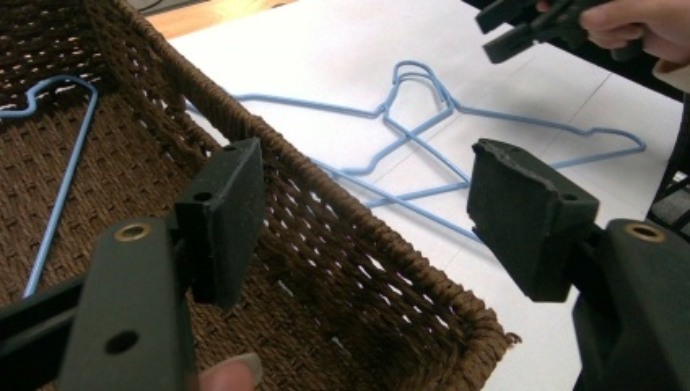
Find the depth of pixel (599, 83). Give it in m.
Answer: The camera is 0.477 m from pixel (599, 83).
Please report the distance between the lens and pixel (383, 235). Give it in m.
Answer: Estimated at 0.141 m.
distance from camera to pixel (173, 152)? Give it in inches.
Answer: 11.4 in.
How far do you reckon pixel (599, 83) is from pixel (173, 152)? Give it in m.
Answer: Close to 0.536 m.
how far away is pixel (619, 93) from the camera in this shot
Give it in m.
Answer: Looks like 0.467 m.
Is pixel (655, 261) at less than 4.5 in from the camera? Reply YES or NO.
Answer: YES
